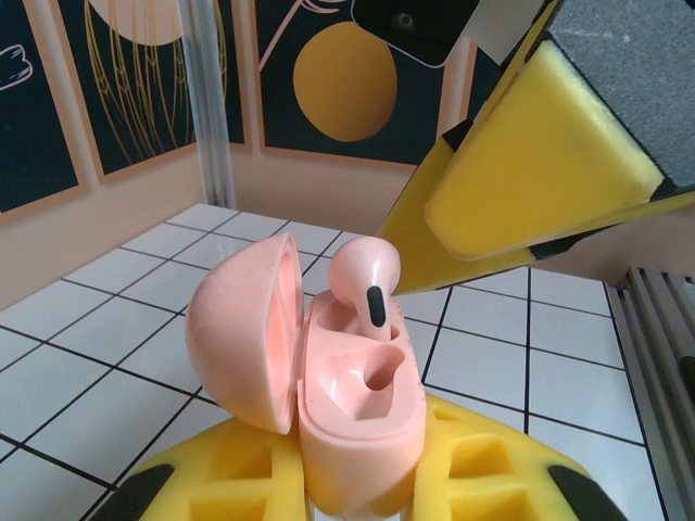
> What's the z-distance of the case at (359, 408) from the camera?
7.3 centimetres
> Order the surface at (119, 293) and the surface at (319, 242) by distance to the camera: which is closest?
The surface at (119, 293)
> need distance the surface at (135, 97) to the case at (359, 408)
70.6 centimetres
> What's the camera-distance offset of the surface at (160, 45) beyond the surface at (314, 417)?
59.9 centimetres
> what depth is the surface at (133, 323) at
50.2 centimetres
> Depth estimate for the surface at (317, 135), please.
74.0 centimetres
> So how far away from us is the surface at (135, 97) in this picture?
64.0 centimetres
